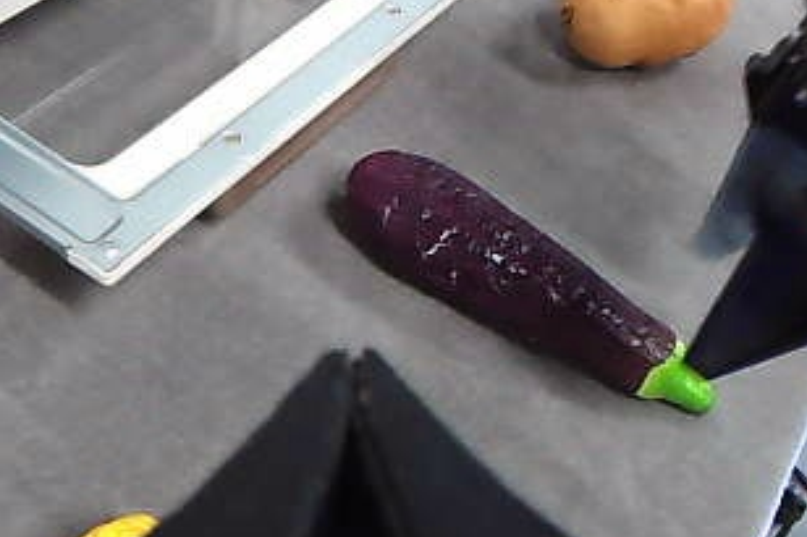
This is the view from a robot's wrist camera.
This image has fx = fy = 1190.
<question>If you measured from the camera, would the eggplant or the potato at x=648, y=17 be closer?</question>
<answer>Pretty sure it's the eggplant.</answer>
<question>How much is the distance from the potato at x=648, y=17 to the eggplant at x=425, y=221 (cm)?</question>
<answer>It comes to 18.8 cm.</answer>
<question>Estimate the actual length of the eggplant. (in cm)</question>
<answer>About 16.9 cm.</answer>
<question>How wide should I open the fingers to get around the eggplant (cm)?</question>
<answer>Probably around 4.2 cm.</answer>
